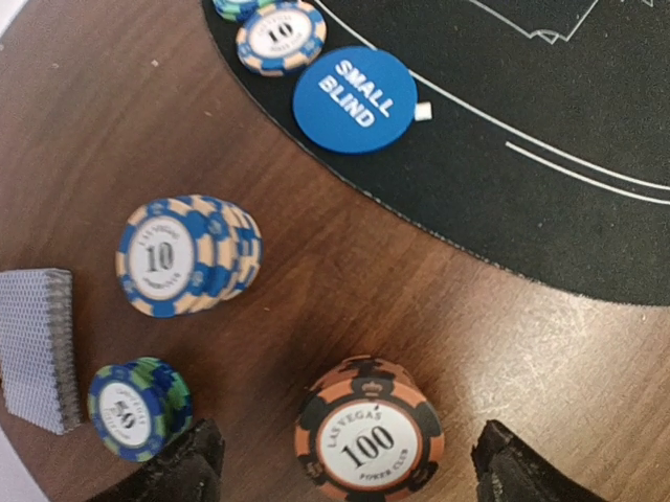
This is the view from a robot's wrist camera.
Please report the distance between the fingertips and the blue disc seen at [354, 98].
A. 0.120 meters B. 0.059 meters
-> A
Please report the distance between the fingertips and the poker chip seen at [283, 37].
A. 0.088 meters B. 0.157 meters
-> B
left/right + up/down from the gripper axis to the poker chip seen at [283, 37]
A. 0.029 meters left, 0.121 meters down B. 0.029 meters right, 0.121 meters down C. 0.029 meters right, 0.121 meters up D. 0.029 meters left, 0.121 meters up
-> D
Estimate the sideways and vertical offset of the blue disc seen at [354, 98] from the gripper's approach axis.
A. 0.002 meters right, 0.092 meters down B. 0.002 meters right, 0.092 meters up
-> B
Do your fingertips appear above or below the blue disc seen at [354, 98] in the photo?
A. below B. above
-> A
